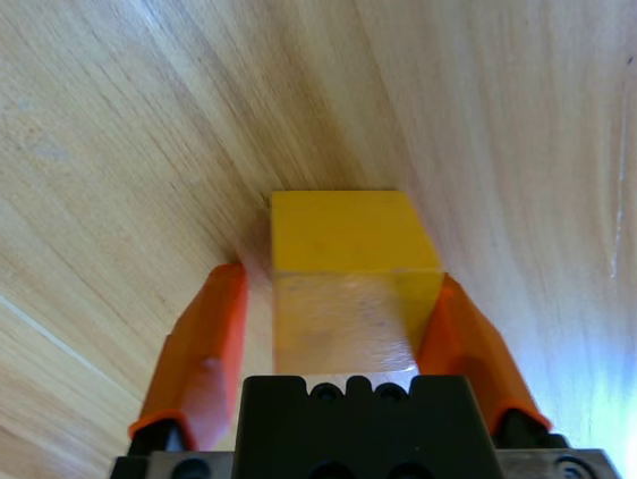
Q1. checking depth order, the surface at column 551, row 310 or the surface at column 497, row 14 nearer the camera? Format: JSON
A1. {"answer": "surface at column 497, row 14"}

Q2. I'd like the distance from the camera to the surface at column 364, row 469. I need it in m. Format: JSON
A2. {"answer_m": 0.065}

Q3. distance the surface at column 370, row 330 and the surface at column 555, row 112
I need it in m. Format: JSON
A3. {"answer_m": 0.080}

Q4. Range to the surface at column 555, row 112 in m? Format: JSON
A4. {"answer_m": 0.127}

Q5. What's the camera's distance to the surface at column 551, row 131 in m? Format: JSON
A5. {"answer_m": 0.130}

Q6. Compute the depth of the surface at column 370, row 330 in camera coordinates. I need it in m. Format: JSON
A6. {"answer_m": 0.116}

